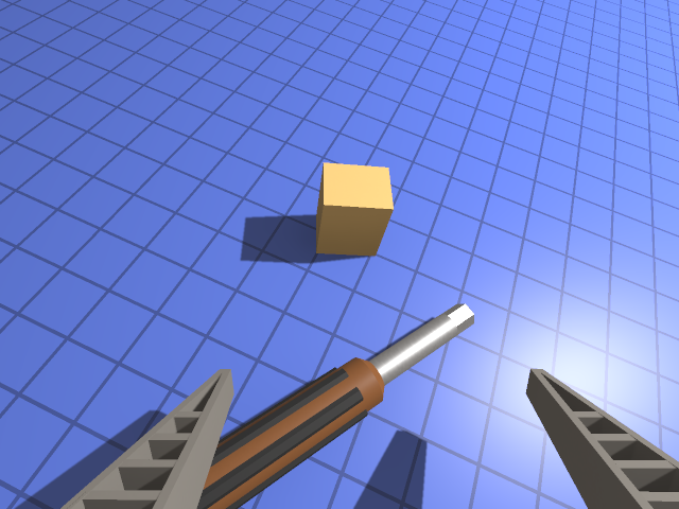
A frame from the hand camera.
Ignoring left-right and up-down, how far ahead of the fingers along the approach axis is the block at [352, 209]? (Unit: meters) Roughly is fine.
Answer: 0.05 meters.
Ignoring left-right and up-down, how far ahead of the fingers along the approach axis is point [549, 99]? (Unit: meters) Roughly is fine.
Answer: 0.18 meters.
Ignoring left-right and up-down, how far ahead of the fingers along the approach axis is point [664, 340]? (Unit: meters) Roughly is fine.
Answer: 0.05 meters.
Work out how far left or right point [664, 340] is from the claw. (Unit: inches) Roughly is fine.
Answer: Right 5 inches.
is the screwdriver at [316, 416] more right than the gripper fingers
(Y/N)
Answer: N.
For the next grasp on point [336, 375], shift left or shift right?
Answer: Left.
